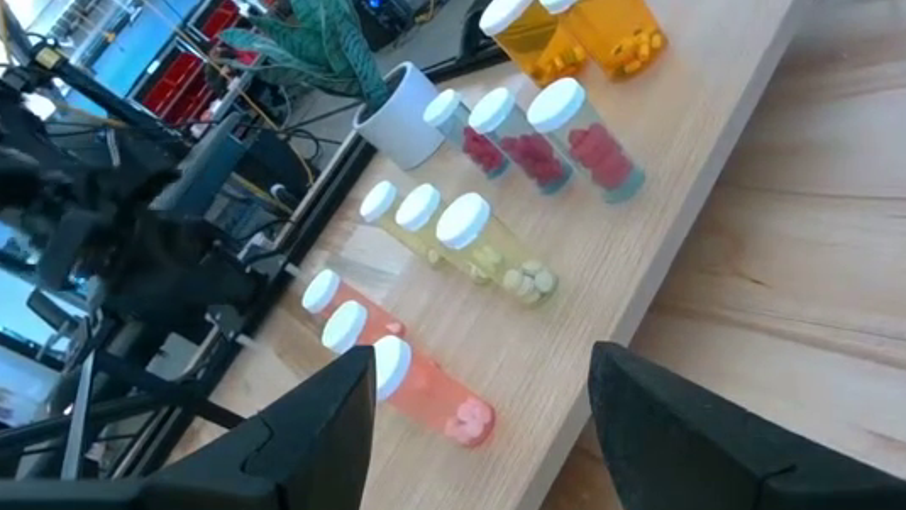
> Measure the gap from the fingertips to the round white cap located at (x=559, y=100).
~7 inches.
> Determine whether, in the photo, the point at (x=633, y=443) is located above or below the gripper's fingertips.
Below.
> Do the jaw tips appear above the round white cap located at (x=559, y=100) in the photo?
No.
